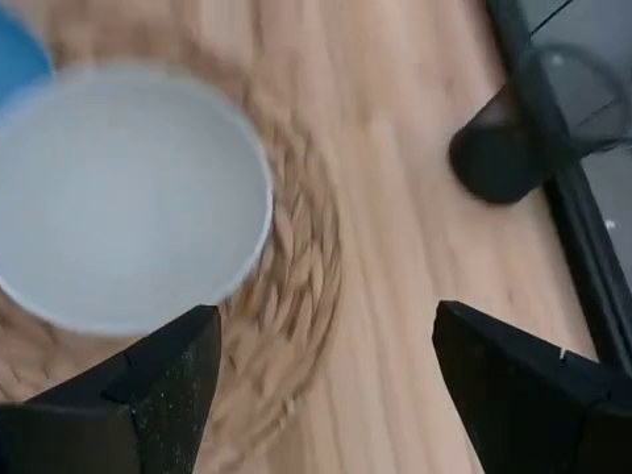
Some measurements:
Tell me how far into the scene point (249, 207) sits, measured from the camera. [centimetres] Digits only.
24.2
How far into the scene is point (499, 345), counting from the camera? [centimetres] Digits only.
8.2
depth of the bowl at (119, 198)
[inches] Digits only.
9.9
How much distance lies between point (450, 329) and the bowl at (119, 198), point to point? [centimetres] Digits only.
21.8
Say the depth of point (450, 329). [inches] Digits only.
3.9
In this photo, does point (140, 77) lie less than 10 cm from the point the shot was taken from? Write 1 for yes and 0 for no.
0
